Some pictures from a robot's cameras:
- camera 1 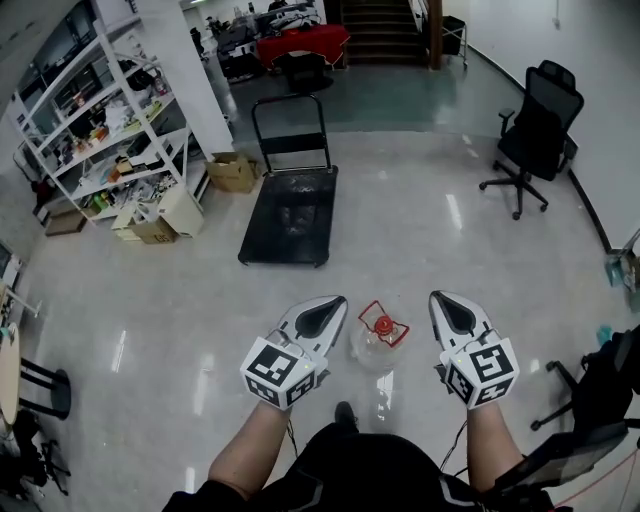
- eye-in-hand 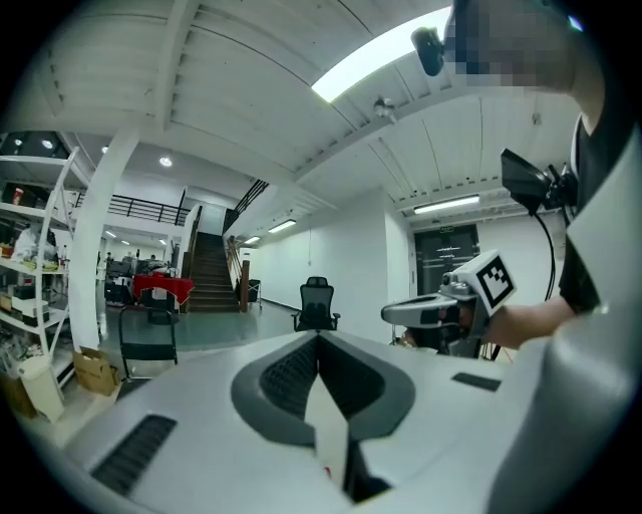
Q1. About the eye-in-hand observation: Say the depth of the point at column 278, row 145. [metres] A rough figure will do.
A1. 1.7 m.

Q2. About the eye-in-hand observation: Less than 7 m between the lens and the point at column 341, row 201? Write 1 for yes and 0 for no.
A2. 1

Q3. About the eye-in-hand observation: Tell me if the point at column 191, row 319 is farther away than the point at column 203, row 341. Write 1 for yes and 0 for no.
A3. 1

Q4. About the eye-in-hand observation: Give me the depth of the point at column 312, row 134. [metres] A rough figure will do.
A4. 1.5 m.

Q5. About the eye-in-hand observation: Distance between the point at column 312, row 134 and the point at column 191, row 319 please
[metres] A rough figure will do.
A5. 3.6 m.

